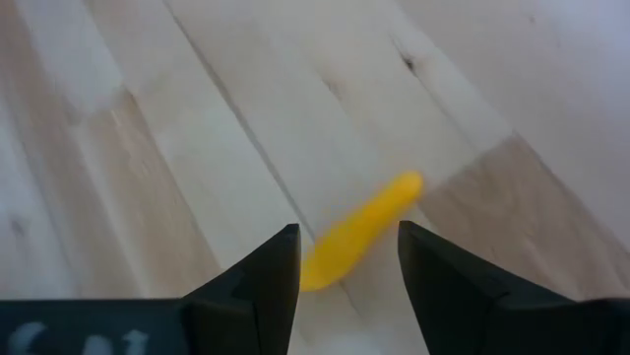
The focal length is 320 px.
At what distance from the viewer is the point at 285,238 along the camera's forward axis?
0.091m

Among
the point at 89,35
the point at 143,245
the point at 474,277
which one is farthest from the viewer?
the point at 89,35

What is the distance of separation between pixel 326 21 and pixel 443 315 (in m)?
0.133

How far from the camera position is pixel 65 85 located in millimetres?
194

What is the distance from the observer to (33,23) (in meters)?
0.212

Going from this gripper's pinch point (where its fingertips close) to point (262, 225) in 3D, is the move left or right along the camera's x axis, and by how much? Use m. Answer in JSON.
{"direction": "left", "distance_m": 0.035}

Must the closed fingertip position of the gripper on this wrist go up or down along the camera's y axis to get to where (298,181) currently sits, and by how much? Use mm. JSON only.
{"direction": "up", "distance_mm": 19}

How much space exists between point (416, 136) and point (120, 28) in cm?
18.4

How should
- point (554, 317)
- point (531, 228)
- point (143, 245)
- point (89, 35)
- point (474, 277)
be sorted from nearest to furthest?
1. point (554, 317)
2. point (474, 277)
3. point (531, 228)
4. point (143, 245)
5. point (89, 35)

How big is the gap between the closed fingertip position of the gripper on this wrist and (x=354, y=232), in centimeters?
1.8

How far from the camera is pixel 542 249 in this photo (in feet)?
0.363

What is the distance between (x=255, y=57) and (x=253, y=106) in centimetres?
2.6

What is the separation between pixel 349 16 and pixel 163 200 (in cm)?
12.7

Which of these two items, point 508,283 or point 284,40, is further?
point 284,40

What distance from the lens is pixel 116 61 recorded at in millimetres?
185

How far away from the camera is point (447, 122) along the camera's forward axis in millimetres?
127

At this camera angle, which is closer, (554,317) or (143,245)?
(554,317)

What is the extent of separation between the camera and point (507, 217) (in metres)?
0.115

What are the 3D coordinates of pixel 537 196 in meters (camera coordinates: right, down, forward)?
(0.079, 0.006, 0.114)

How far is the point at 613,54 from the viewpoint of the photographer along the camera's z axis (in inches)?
4.51

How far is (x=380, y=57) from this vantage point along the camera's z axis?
0.139 m

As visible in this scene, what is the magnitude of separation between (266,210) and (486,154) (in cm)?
9.3

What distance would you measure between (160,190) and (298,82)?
0.288 ft

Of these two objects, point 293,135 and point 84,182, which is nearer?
point 293,135

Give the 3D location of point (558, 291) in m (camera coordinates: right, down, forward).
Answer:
(0.082, 0.038, 0.108)

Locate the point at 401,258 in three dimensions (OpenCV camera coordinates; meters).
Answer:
(0.027, 0.025, 0.102)

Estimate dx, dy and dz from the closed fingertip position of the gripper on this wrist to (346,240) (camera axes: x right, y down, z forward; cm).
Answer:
(0.1, 0.4, 1.7)
